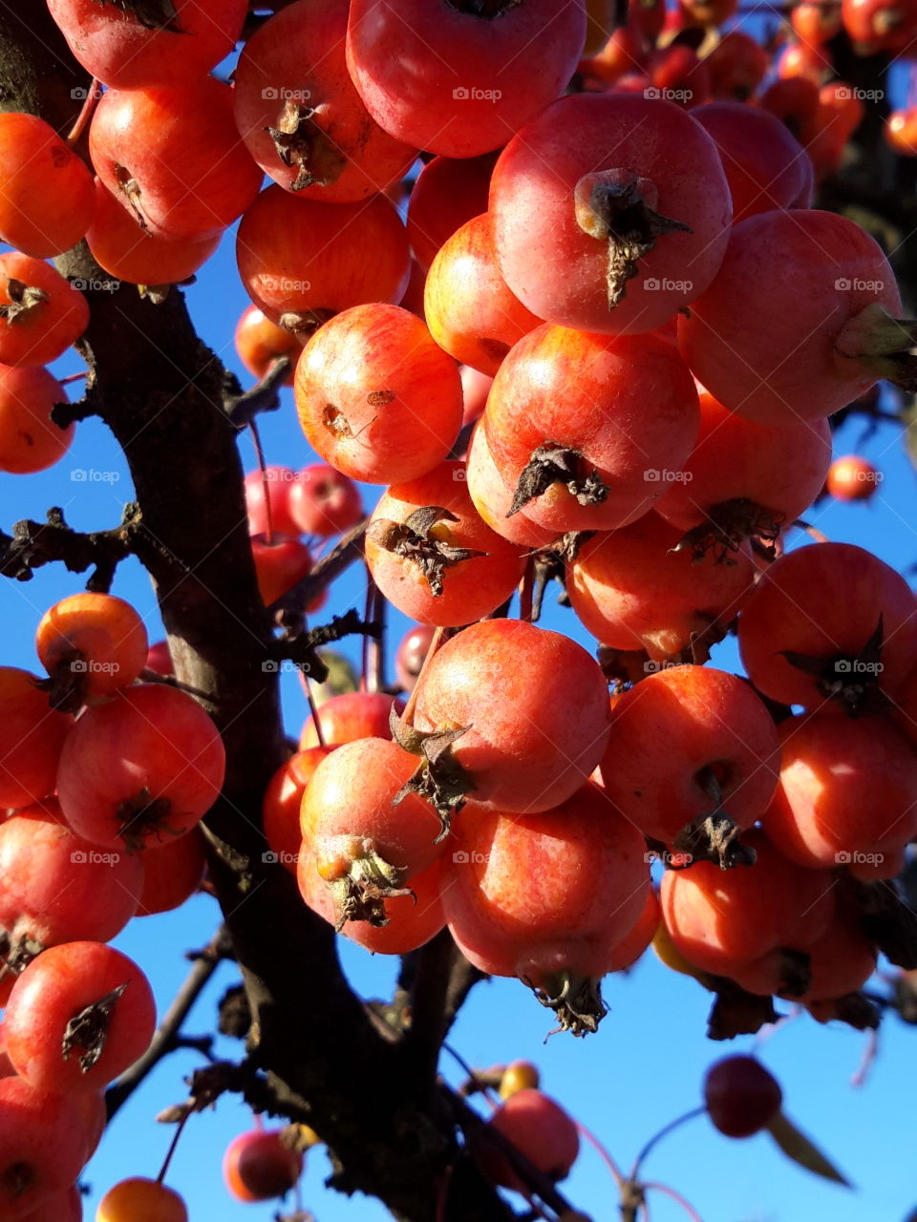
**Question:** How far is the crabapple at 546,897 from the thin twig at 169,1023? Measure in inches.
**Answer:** Around 6.1 inches

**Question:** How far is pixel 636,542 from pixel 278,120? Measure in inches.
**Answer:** Around 3.0 inches

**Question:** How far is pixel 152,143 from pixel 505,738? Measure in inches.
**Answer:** Around 3.9 inches

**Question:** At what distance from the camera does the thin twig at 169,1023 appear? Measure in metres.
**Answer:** Around 0.338 metres

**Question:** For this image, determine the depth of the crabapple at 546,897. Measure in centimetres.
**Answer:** Around 21.0 centimetres

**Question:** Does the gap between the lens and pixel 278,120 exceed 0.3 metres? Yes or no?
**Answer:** No

